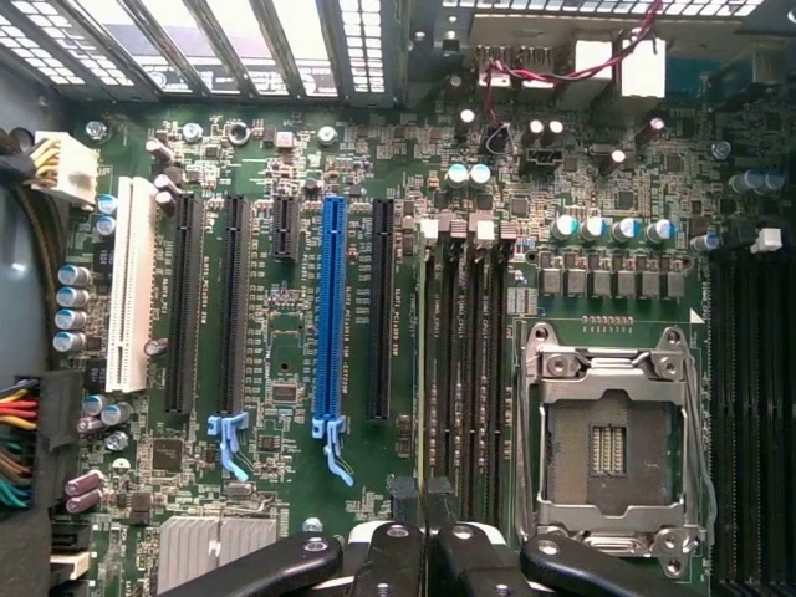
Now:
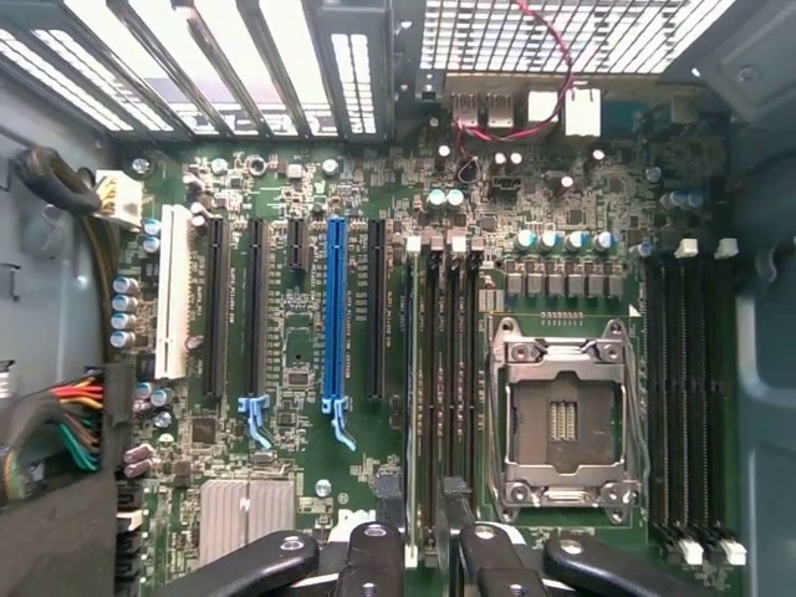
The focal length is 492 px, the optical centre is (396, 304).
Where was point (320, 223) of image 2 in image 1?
[314, 203]
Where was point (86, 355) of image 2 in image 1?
[22, 360]
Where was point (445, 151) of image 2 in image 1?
[469, 116]
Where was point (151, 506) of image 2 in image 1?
[100, 548]
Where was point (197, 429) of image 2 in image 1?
[158, 454]
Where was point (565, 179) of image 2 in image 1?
[616, 153]
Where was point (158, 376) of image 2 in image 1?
[109, 388]
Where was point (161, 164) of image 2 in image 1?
[121, 129]
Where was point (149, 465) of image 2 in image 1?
[100, 497]
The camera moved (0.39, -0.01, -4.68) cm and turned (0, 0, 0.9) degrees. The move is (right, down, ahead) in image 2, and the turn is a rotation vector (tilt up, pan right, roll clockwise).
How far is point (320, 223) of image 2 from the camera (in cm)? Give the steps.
Match in image 1: (314, 203)
Lens distortion: small
Corrected for the turn = (314, 203) rotated by (0, 0, -0.9) degrees = (312, 204)
Disparity in y = 204 - 223 = -19 px
Pixels from centre = 204 - 304 = -100 px
Depth = (focal length · move down - pixels from centre · move ahead) / disparity = (492 · (-0.01) - (-100) · (-4.68)) / (-19) = (-4.92 - 468) / (-19) = -472.92 / (-19) = 24.9 cm
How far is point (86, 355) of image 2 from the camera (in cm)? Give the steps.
Match in image 1: (22, 360)
Lens distortion: small
Corrected for the turn = (22, 360) rotated by (0, 0, -0.9) degrees = (23, 366)
Disparity in x = 23 - 86 = -63 px
Pixels from centre = 23 - 396 = -373 px
Depth = (focal length · move right - pixels from centre · move ahead) / disparity = (492 · 0.39 - (-373) · (-4.68)) / (-63) = (191.88 - 1745.64) / (-63) = -1553.76 / (-63) = 24.7 cm
